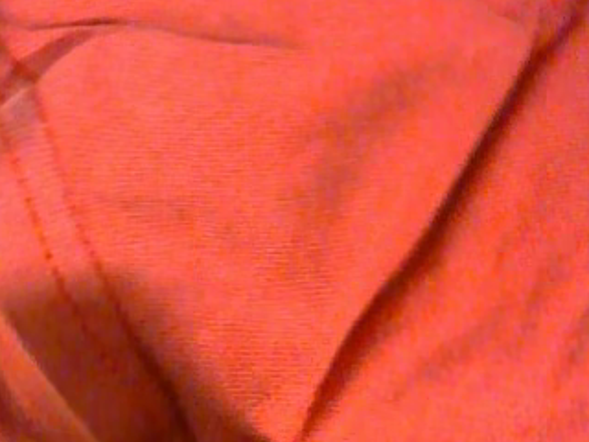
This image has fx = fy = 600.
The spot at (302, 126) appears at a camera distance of 105 millimetres.
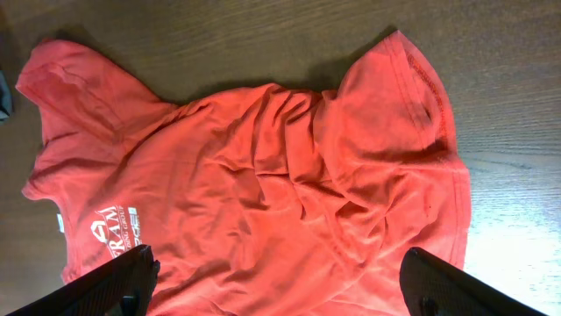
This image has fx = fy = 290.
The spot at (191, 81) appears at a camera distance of 340 millimetres.
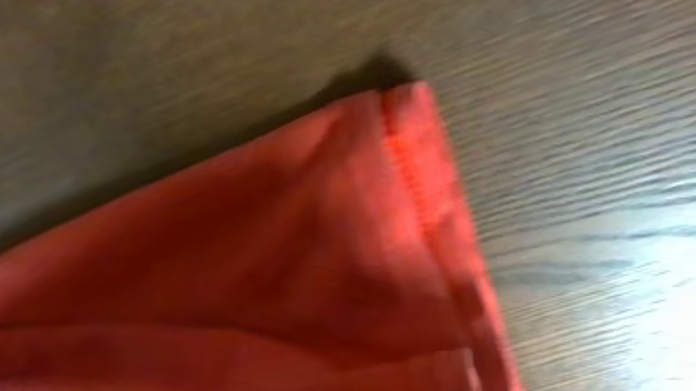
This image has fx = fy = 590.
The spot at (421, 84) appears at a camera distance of 182 millimetres.
